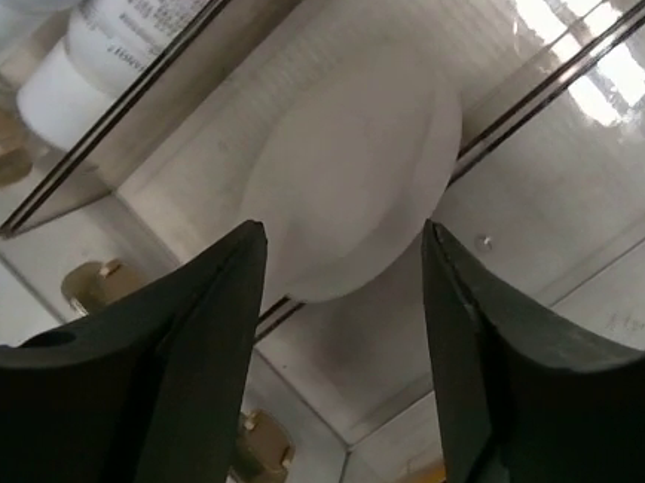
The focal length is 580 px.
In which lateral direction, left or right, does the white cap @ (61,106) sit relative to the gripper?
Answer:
left
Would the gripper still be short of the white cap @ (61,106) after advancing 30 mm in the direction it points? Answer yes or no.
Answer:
Yes.
